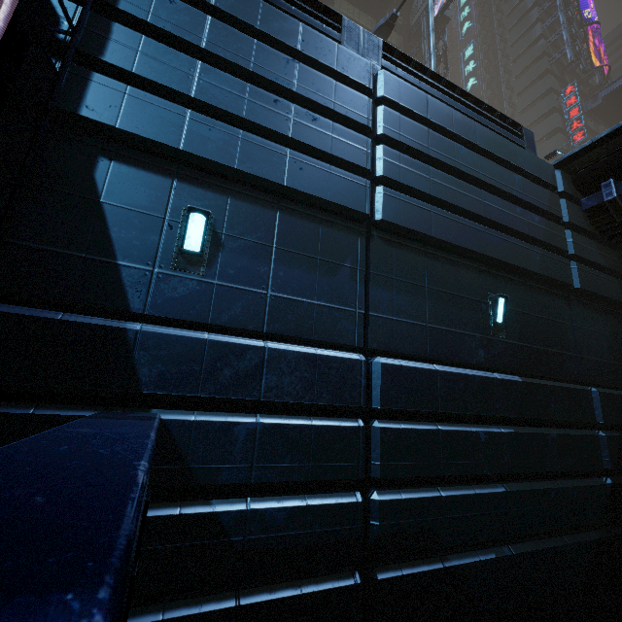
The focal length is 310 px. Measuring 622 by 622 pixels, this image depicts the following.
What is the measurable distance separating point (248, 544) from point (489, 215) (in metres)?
7.41

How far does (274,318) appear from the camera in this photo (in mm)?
4477

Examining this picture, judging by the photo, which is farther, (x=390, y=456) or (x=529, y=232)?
(x=529, y=232)

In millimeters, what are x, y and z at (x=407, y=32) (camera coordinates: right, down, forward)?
(9960, -28678, 32031)

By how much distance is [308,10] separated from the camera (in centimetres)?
641

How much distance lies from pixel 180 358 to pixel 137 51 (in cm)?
426

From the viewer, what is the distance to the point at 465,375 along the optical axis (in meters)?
5.48

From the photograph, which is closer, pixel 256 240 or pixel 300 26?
pixel 256 240

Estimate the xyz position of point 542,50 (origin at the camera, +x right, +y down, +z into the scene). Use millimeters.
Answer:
(29533, -33248, 39625)

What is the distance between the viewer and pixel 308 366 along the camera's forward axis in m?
4.30

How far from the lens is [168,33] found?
4551 millimetres

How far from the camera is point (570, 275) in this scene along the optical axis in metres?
7.67

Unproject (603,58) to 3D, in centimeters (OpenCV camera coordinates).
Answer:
(3838, -3315, 4088)

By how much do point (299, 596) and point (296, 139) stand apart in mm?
6303

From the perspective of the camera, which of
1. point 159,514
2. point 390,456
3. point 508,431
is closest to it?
point 159,514

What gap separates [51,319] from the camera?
3232 mm

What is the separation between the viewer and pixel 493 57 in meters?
46.8

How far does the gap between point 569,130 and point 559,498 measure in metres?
47.9

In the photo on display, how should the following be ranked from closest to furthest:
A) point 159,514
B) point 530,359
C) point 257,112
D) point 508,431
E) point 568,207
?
point 159,514, point 257,112, point 508,431, point 530,359, point 568,207

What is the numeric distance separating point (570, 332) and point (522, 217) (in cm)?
304

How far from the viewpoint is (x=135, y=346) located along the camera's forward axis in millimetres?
3494

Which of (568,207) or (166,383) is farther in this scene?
(568,207)

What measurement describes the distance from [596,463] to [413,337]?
16.6 ft
